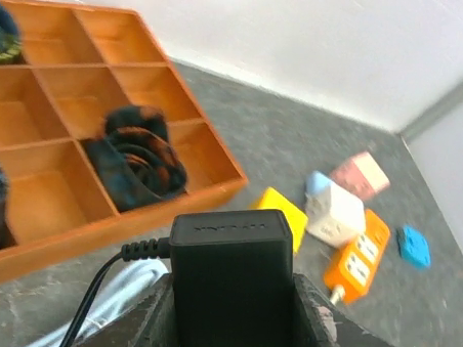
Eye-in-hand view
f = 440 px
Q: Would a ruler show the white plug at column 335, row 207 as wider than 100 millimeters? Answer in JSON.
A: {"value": false}
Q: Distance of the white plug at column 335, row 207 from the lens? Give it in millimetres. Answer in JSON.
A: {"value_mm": 559}
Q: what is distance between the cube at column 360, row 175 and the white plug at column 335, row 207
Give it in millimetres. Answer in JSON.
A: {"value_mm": 106}
